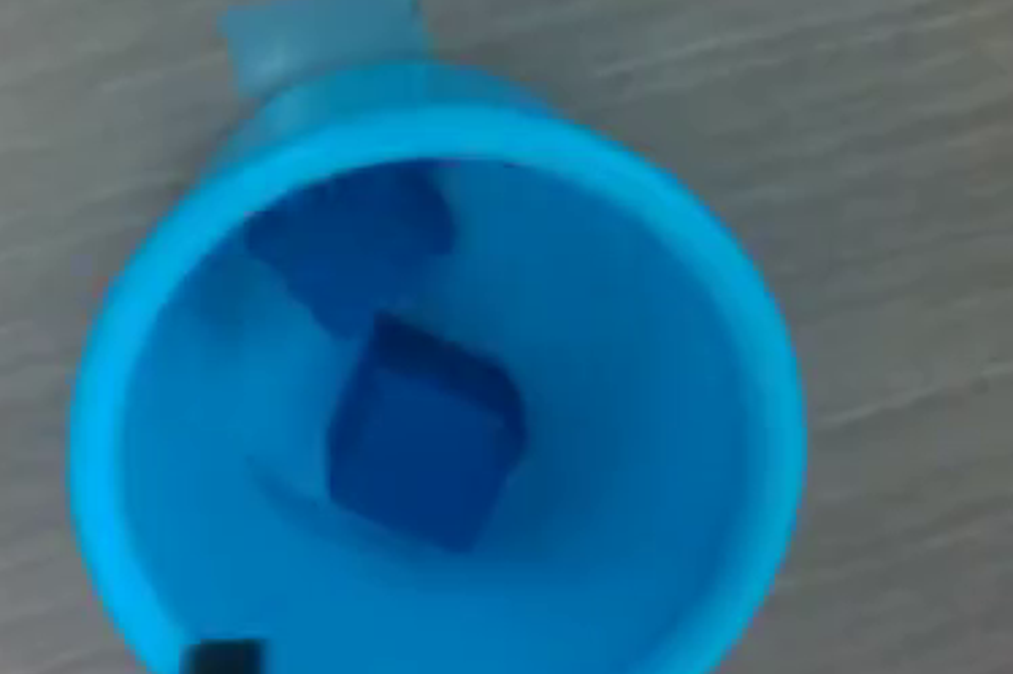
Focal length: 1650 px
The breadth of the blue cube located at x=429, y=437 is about 3.0 cm.
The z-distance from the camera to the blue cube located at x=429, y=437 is 26.8 cm.
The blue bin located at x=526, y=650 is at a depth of 24.9 cm.
